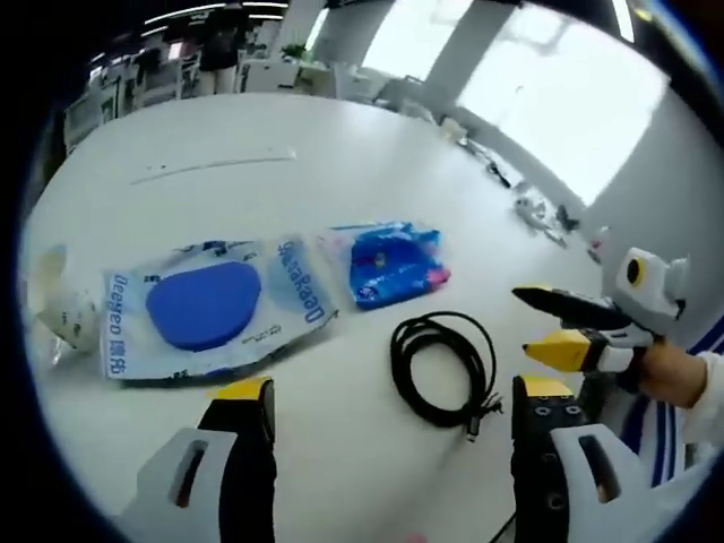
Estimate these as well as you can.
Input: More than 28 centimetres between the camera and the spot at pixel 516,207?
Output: Yes
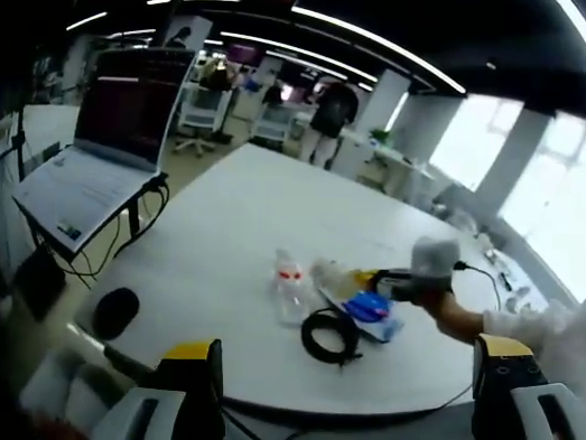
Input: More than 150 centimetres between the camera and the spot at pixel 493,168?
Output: Yes
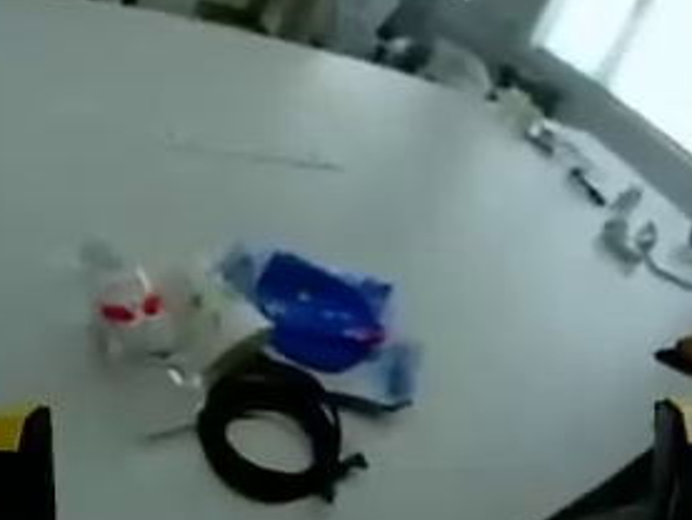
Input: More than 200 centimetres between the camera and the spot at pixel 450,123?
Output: No
